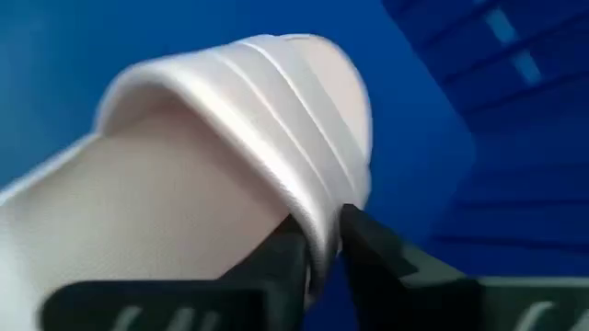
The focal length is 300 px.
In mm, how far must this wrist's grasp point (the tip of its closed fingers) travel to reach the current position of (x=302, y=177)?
25

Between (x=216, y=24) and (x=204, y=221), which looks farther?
(x=216, y=24)

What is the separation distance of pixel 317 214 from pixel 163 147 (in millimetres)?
74

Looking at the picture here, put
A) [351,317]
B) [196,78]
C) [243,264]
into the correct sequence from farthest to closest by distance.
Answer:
[351,317] > [196,78] > [243,264]

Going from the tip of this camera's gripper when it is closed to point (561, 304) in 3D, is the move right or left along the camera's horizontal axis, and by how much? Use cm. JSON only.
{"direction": "right", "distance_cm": 2.1}

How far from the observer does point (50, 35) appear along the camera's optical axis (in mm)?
144

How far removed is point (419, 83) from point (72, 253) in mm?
241

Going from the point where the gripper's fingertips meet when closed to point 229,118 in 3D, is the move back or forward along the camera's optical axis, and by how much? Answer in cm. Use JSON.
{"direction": "back", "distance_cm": 2.4}

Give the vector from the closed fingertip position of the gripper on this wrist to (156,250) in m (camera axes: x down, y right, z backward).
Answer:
(0.015, -0.067, -0.008)

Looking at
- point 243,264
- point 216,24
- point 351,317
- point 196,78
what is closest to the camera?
point 243,264

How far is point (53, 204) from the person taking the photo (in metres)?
0.111

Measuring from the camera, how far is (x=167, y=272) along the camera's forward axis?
0.386ft

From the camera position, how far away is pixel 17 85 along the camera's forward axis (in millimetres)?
136

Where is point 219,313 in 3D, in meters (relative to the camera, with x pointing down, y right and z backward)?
(0.018, -0.010, -0.036)

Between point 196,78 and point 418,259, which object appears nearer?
point 418,259

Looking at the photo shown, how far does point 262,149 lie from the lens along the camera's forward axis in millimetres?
88

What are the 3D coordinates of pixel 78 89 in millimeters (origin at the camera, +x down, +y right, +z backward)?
(-38, -108, -145)

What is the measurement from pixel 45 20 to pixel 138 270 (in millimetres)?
132

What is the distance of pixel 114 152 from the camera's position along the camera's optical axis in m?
0.120

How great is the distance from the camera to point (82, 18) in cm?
15.1

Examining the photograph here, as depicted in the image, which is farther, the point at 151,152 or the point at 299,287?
the point at 151,152

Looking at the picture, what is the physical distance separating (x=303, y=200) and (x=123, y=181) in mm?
78

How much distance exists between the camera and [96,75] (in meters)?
0.150

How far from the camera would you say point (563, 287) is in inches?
1.39

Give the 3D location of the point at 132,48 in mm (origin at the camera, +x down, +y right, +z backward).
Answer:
(-63, -89, -158)

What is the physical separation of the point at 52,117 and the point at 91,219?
2.40 inches
